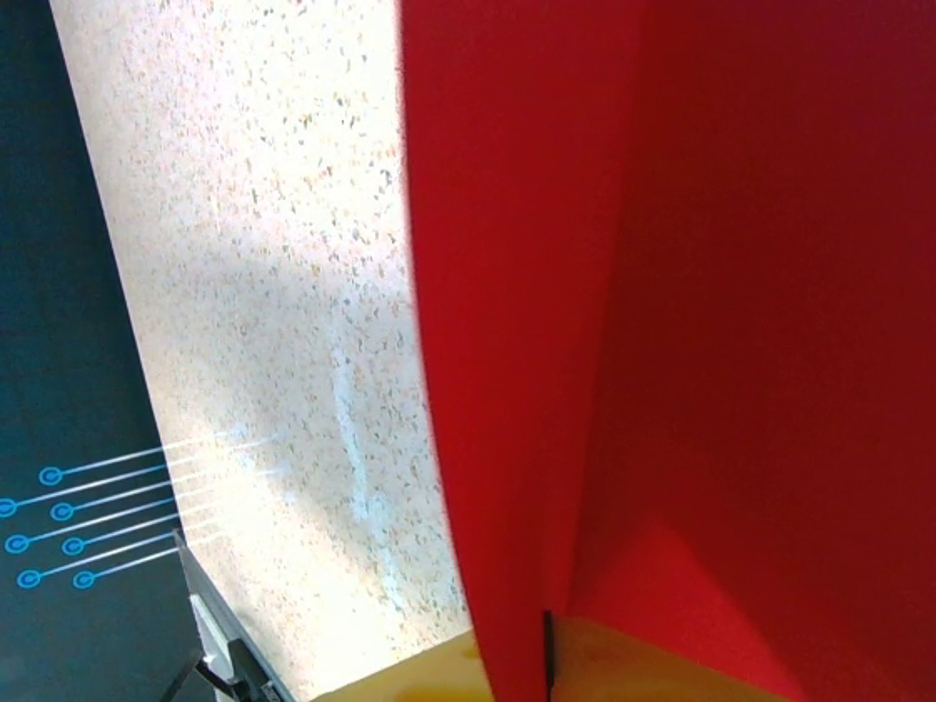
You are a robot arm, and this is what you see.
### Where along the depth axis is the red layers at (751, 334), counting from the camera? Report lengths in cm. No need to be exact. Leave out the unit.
9

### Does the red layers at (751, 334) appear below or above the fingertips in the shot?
above

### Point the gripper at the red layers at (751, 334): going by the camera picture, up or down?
up

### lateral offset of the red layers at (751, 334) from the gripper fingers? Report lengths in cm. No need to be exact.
right: 3

